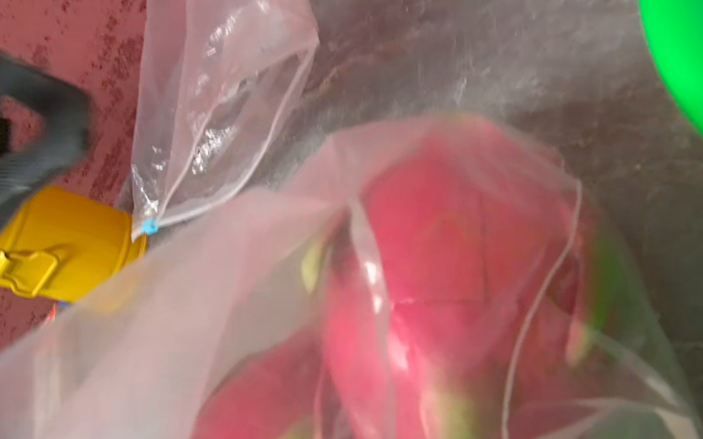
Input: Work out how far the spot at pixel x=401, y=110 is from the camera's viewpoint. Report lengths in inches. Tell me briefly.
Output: The camera is separated from the spot at pixel x=401, y=110 by 11.5in.
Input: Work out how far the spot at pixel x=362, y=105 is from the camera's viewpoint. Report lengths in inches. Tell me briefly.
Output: The camera is separated from the spot at pixel x=362, y=105 by 12.6in.
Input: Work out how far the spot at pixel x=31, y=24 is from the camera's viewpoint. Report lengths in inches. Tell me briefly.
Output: The camera is separated from the spot at pixel x=31, y=24 by 22.3in.
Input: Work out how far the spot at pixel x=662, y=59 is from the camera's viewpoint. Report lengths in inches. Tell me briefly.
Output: The camera is separated from the spot at pixel x=662, y=59 by 3.7in.
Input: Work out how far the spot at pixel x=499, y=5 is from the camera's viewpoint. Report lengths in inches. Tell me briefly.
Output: The camera is separated from the spot at pixel x=499, y=5 by 10.4in.
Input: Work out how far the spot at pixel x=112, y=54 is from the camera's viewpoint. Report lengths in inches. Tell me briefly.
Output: The camera is separated from the spot at pixel x=112, y=54 by 24.3in.
